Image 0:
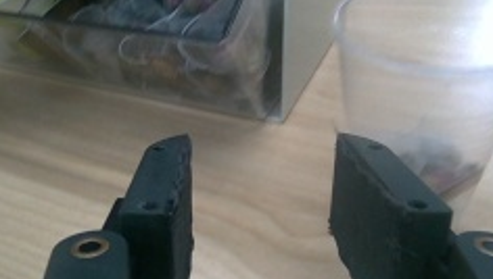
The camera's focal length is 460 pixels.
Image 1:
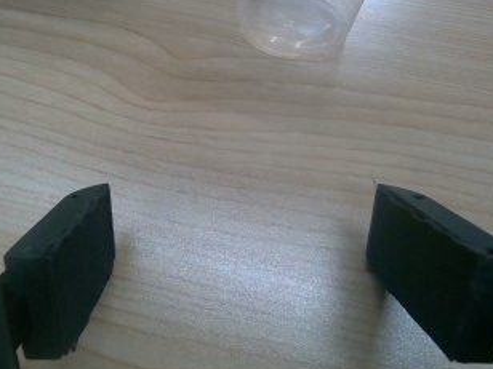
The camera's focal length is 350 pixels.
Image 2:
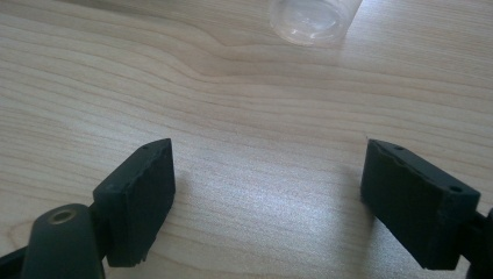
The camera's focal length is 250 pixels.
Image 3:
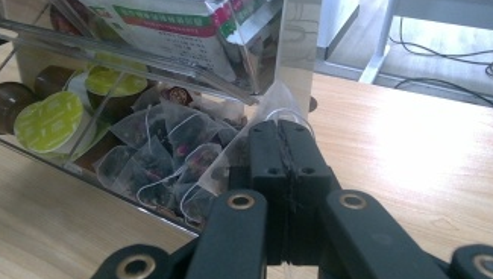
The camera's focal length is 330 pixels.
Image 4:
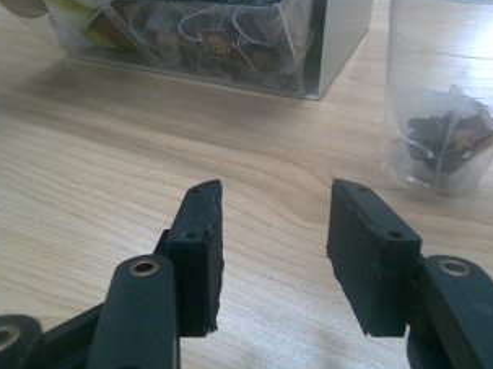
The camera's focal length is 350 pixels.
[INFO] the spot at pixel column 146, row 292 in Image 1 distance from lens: 4 inches
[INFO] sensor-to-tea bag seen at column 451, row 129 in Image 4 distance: 6 inches
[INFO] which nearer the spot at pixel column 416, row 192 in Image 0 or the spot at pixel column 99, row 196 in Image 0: the spot at pixel column 416, row 192 in Image 0
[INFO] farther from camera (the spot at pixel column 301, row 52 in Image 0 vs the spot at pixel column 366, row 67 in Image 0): the spot at pixel column 301, row 52 in Image 0
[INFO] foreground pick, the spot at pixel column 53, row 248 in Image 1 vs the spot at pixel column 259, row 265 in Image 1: the spot at pixel column 53, row 248 in Image 1
